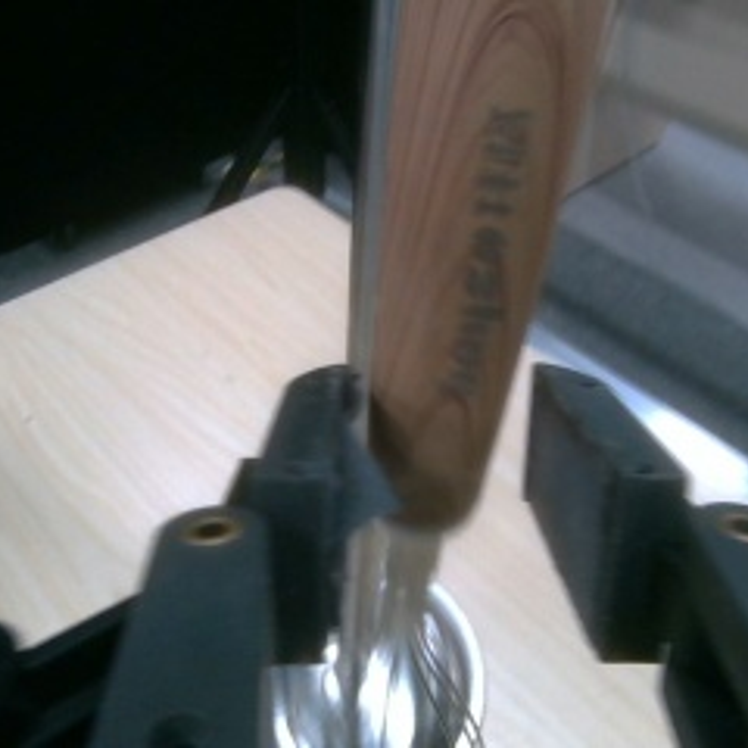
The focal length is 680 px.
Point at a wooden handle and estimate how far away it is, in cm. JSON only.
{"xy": [493, 63], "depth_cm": 7.8}
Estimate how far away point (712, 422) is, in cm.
141.6
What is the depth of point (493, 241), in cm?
8.5
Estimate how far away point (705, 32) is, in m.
1.44
